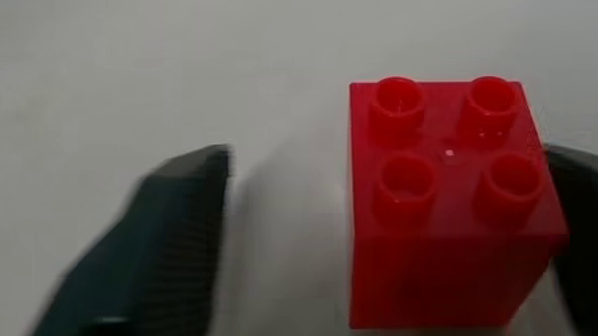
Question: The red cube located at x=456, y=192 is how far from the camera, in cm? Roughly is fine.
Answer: 8cm

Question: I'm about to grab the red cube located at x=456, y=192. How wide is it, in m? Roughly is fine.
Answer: 0.03m

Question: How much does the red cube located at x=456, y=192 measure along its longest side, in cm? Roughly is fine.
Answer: 4cm

